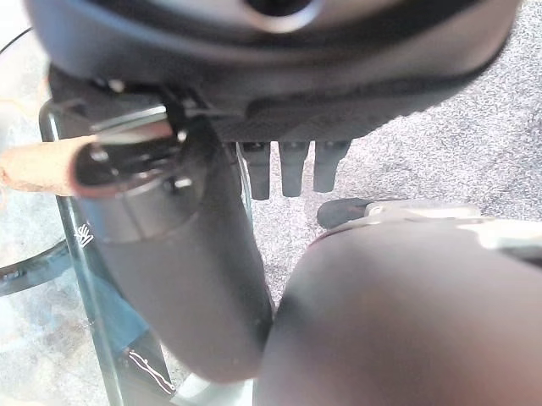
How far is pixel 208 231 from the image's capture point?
6.0 centimetres

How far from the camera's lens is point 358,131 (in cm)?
6.6

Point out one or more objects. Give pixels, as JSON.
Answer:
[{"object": "cloth", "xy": [38, 165]}]

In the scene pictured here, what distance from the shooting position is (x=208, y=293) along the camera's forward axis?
2.64 inches

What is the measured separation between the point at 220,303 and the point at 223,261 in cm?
1.3

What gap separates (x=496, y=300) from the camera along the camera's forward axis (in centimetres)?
8.8

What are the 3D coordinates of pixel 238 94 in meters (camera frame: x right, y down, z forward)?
(-0.006, -0.024, 0.052)

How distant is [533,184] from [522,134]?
3.99 inches

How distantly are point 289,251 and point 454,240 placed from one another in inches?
19.57

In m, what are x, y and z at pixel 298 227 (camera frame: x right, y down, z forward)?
(0.068, 0.038, 0.599)

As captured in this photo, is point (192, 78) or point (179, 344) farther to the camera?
point (179, 344)

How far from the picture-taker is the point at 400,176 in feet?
1.789

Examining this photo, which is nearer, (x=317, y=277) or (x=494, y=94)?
(x=317, y=277)

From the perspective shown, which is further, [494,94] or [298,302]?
[494,94]

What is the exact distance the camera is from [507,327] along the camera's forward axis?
0.258 ft

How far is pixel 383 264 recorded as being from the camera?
0.352ft

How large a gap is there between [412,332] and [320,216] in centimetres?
50.2

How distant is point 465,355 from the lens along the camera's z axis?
0.074 m
